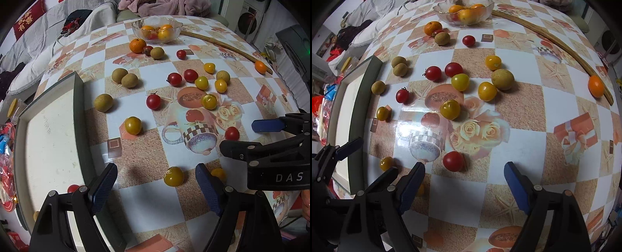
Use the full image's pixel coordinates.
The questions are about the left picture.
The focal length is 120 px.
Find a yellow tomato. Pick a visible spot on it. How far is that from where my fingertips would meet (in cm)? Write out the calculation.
Where the fingertips would meet: at (155, 163), depth ≈ 13.1 cm
Yellow tomato: at (174, 176), depth ≈ 11.5 cm
Ahead = object depth - fingertip depth = 11.5 - 13.1 = -1.6 cm
Right of the fingertips ≈ 1.8 cm
Down from the fingertips ≈ 1.0 cm
Straight-line distance = √(ahead² + right² + down²) = √((-1.6)² + 1.8² + 1.0²) = 2.6 cm
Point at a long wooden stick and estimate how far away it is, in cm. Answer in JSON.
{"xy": [223, 45], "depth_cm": 23.1}
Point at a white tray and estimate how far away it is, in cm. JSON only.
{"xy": [79, 108], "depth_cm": 14.5}
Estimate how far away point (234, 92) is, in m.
0.174
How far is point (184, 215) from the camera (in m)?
0.114
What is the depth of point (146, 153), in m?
0.143
